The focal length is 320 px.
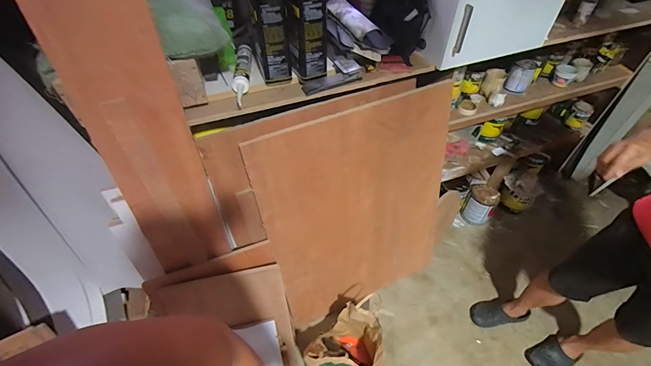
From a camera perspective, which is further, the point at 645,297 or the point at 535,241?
the point at 535,241

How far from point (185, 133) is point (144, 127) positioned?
0.330 feet

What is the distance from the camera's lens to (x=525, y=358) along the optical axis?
141.8 cm

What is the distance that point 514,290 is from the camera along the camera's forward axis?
165.4 cm

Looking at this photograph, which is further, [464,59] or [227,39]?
[464,59]

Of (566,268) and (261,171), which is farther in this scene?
(566,268)

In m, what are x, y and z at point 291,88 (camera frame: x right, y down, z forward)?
(-0.107, -0.297, 0.993)

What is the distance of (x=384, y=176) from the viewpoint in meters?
1.211

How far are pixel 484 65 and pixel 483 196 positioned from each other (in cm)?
75.6

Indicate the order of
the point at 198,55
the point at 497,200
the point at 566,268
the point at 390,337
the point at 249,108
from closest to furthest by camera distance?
the point at 198,55 → the point at 249,108 → the point at 566,268 → the point at 390,337 → the point at 497,200

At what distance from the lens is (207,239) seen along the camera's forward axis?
1.113 metres

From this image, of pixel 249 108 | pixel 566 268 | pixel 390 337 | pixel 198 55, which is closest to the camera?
pixel 198 55

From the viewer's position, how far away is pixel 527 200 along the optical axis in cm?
185.4

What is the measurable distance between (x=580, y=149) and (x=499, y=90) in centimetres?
105.9

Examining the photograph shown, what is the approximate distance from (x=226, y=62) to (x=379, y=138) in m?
0.566

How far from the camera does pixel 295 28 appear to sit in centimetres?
86.2

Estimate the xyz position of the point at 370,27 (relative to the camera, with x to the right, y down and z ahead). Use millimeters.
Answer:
(138, -480, 977)

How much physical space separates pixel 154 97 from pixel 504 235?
192.2 centimetres

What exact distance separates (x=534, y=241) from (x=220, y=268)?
176.0 centimetres

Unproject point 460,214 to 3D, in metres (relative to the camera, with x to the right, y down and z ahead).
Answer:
(0.830, 0.192, 1.954)

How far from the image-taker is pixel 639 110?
174.2cm

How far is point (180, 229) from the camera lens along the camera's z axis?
1.074 metres

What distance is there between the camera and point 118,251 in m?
1.492
